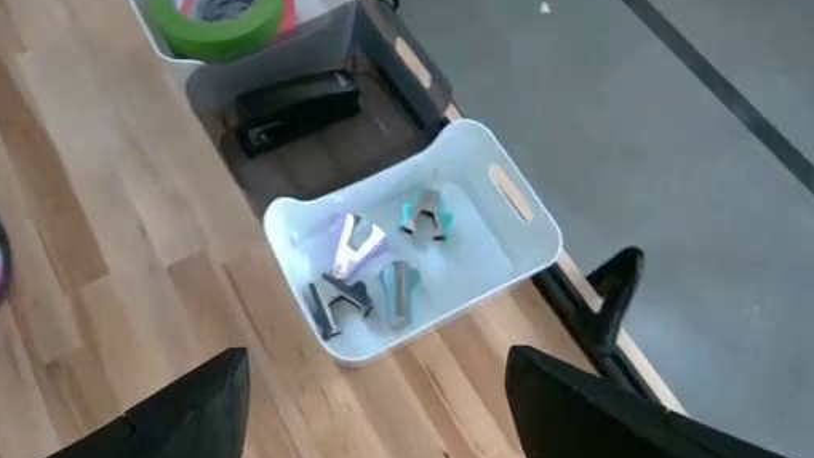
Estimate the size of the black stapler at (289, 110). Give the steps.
Real span ≈ 11.8 cm
Opposite edges: (238, 128), (357, 88)
Span in pixels = √((357 - 238)² + (128 - 88)²) = 126 px
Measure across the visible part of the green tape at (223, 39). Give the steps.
Real span ≈ 11.4 cm
Opposite edges: (152, 25), (279, 25)
Span in pixels = 279 - 152 = 127 px
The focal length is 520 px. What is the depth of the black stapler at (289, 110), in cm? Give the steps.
Distance = focal length × real span / span in pixels = 520 × 11.8 / 126 = 48.7 cm
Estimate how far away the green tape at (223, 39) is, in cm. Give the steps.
Distance = focal length × real span / span in pixels = 520 × 11.4 / 127 = 46.7 cm
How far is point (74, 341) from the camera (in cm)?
43.8
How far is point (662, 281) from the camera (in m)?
1.38
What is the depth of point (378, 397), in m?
0.42
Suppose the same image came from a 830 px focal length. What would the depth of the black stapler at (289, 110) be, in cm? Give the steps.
Distance = focal length × real span / span in pixels = 830 × 11.8 / 126 = 77.7 cm
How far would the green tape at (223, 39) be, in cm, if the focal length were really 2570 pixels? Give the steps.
Distance = focal length × real span / span in pixels = 2570 × 11.4 / 127 = 230.7 cm
